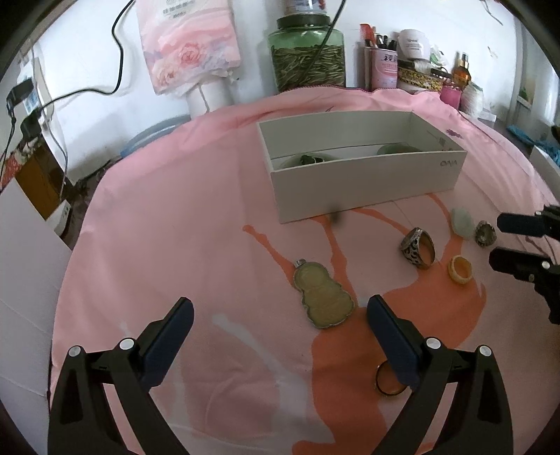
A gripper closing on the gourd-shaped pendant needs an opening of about 25 millimeters.
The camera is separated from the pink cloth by 173 millimeters.
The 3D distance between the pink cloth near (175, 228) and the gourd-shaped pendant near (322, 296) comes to 135 millimeters.
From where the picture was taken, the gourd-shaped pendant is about 121 millimeters away.
